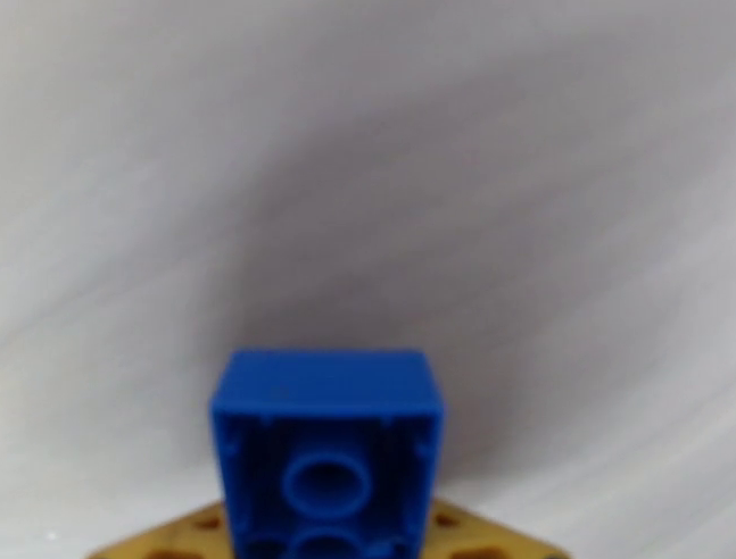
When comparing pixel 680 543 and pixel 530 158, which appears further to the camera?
pixel 680 543

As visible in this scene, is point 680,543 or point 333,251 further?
point 680,543

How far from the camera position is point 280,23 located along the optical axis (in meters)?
0.079

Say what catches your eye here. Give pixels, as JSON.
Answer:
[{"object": "blue brick", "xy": [328, 469]}]

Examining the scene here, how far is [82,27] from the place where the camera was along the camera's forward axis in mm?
78

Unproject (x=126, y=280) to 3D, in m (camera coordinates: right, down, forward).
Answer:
(-0.050, 0.000, 0.091)

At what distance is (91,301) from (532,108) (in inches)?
3.95

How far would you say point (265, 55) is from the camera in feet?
0.264

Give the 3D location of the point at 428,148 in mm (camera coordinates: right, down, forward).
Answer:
(11, -24, 84)

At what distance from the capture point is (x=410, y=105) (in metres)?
0.082

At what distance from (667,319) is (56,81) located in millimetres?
147

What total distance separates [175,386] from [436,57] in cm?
8.6

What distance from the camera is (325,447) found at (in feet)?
0.196

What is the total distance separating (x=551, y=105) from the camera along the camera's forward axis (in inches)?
3.22

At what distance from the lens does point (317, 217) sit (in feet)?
0.287

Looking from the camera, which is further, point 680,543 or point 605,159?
point 680,543

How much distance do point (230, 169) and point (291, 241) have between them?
18mm

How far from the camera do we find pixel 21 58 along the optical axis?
7.8 centimetres
